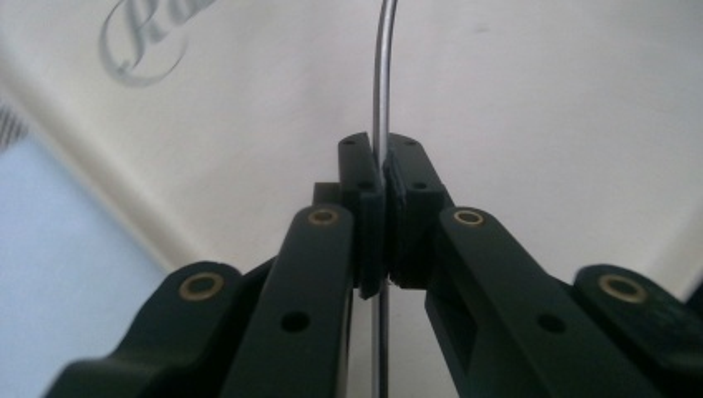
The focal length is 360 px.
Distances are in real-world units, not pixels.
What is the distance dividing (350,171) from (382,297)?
0.037 m

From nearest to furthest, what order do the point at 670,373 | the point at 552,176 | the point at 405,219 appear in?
the point at 670,373
the point at 405,219
the point at 552,176

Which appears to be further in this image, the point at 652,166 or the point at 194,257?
the point at 652,166

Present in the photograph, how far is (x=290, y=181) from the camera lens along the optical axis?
135mm

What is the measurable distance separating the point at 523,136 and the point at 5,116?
19.4 cm

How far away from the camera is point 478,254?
7.0cm

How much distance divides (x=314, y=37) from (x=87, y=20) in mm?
81

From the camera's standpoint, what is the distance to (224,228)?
0.129 metres

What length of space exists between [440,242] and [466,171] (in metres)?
0.074

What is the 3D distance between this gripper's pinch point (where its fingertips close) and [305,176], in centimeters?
3.6

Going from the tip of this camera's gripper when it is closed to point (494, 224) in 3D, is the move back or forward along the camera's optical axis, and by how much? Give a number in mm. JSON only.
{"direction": "back", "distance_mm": 28}

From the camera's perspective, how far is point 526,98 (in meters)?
0.154

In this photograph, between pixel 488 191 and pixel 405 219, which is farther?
pixel 488 191

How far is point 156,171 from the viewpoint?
12.7 centimetres

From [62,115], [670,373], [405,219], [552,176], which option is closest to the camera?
[670,373]

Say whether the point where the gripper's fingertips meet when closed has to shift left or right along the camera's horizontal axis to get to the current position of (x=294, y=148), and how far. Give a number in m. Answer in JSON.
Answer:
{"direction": "left", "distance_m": 0.026}

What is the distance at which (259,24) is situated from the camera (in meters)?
0.138

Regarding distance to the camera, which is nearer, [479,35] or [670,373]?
[670,373]

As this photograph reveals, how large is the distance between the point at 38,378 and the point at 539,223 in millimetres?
190

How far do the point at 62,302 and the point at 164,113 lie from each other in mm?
73

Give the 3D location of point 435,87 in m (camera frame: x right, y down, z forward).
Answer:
(0.034, -0.046, 0.147)

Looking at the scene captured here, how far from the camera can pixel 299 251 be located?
0.230 feet

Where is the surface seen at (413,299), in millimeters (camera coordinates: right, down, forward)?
(24, 38, 138)

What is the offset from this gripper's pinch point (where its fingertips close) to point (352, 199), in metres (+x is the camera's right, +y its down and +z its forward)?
(-0.005, 0.005, -0.020)

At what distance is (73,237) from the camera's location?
123 mm

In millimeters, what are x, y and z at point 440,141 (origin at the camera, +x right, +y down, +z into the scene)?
(36, -23, 146)

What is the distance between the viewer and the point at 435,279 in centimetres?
8.6
